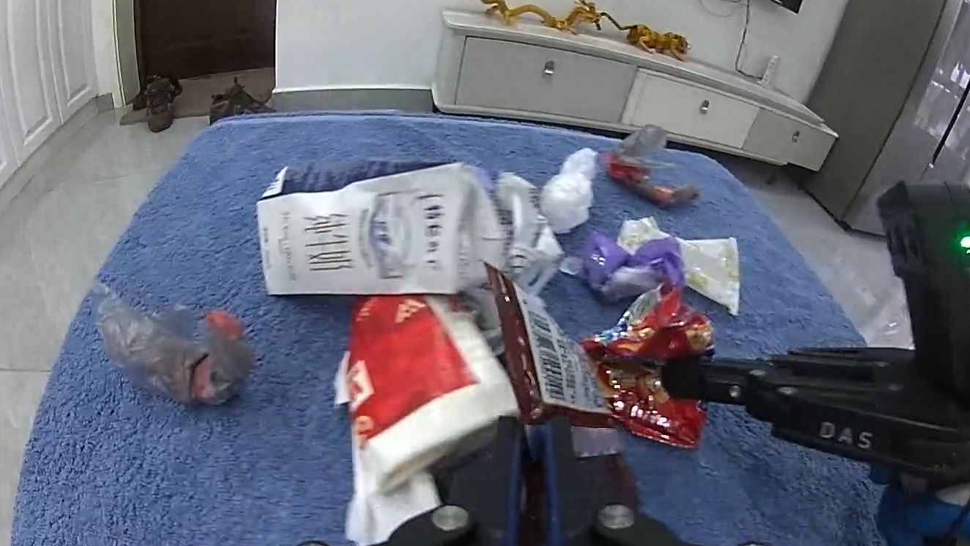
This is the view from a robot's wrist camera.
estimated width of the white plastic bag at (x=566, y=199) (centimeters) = 4
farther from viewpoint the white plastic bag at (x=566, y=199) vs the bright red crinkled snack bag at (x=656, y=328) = white plastic bag
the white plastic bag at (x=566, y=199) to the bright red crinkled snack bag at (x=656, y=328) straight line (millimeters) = 146
